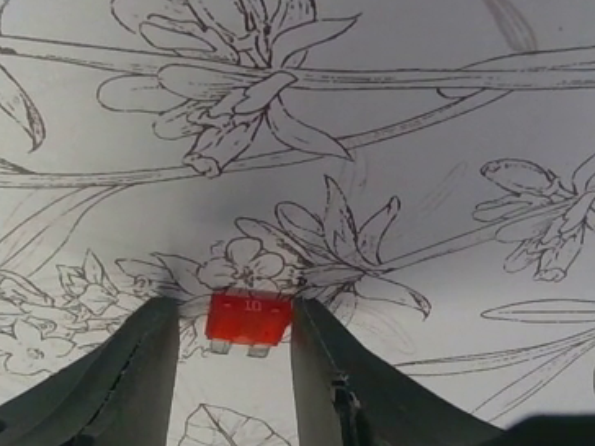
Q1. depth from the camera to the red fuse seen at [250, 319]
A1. 150 mm

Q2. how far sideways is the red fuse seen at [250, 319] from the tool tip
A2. Right by 7 mm

